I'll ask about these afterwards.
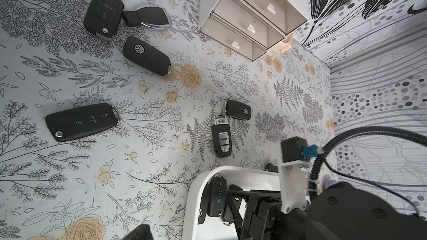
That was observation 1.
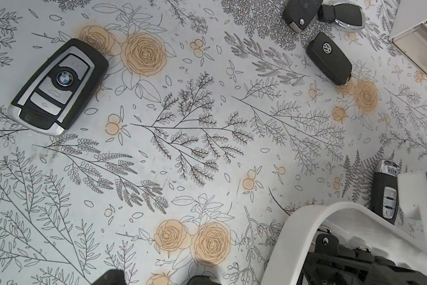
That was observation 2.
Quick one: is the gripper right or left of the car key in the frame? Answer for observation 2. Left.
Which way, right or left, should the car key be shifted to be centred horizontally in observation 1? Right.
